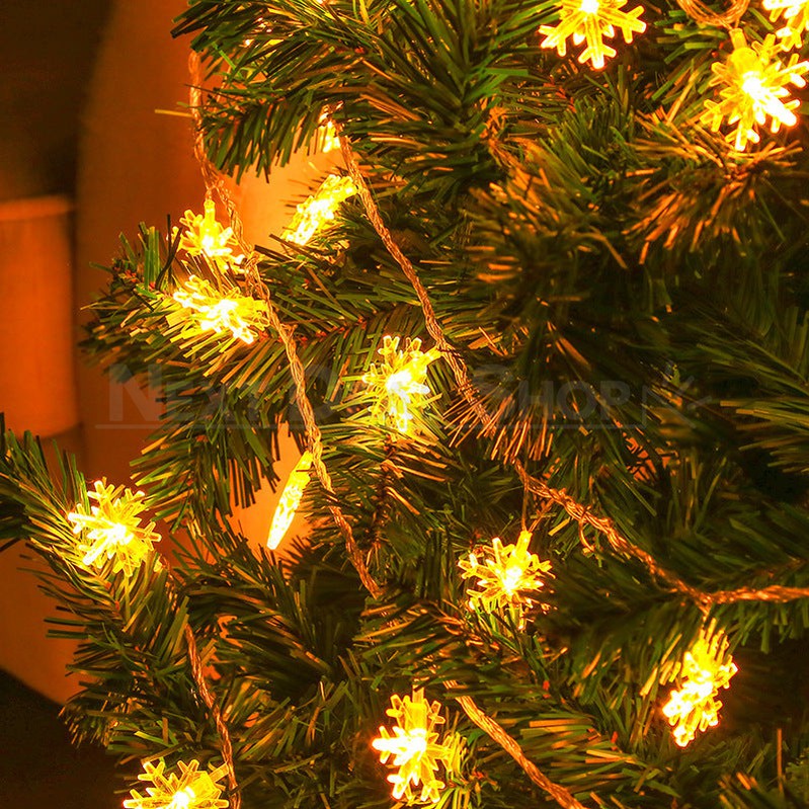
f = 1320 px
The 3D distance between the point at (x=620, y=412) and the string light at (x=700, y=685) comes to 111 mm.
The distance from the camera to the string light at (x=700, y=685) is 517 mm.
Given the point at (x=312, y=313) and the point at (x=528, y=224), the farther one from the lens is the point at (x=312, y=313).
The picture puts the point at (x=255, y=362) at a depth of 608 mm.
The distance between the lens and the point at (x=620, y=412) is 522 mm.
